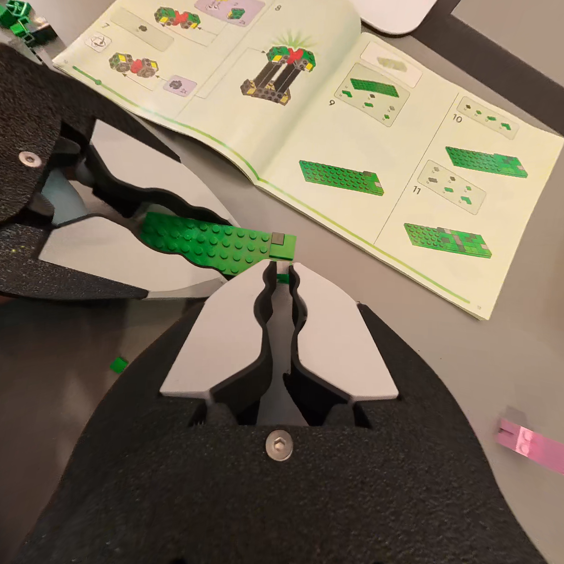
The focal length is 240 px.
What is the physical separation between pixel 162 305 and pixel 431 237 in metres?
0.206

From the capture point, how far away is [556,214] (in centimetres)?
19.3

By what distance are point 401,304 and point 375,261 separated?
0.037m

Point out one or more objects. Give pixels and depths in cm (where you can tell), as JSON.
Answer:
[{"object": "small green tile", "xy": [119, 364]}, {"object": "plate", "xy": [213, 241], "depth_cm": 14.9}]

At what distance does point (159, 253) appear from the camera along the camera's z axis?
0.393 ft

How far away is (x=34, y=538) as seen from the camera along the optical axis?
4.1cm

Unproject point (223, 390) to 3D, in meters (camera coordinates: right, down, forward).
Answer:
(-0.016, 0.029, 0.064)

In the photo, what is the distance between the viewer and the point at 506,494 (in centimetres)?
15.6

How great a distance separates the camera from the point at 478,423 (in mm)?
163

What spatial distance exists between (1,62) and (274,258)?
136 millimetres

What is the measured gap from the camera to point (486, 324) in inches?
6.89

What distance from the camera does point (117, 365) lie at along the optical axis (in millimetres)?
154

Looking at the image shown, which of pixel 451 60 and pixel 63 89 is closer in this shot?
pixel 63 89

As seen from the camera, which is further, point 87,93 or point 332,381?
point 87,93

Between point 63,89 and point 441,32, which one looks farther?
point 441,32

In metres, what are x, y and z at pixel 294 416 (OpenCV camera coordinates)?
(0.008, 0.090, 0.158)

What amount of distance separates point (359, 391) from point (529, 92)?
12.56 inches

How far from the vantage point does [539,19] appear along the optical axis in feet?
0.743
